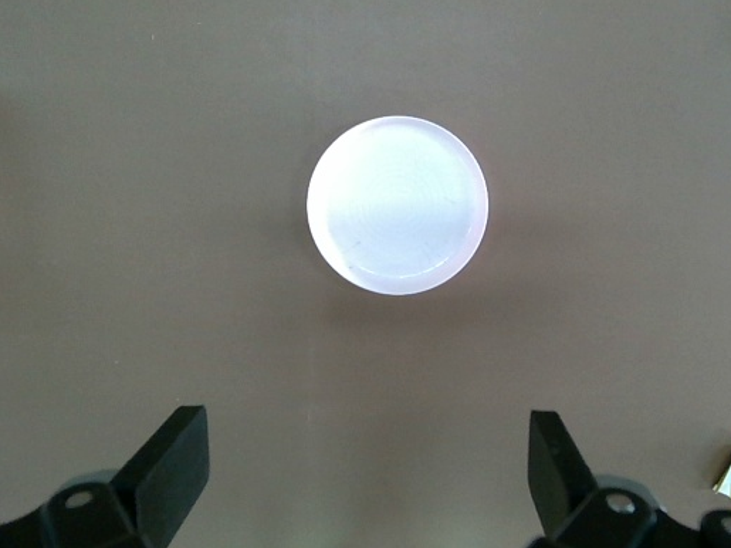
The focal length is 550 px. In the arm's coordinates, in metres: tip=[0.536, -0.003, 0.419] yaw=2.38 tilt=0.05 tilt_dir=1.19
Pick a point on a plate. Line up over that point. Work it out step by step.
Plate: at (398, 193)
Going straight down, the gripper lands at: (387, 216)
Offset right in the image ≈ 0.012 m
Offset up in the image ≈ 0.024 m
Image right, in the arm's axes = (cos(yaw), sin(yaw)) = (cos(2.38), sin(2.38)) = (-0.724, 0.690)
Image up, in the arm's axes = (-sin(yaw), cos(yaw)) = (-0.690, -0.724)
Move = offset right × image right + offset up × image up = 0.012 × (-0.724, 0.690) + 0.024 × (-0.690, -0.724) = (-0.025, -0.009) m
Goal = tip + move = (0.536, -0.003) + (-0.025, -0.009) = (0.511, -0.012) m
Length of the move = √((-0.025)² + (-0.009)²) = 0.027 m
Lined up before the move (within 0.02 m)? 0.027 ≥ 0.02, so no
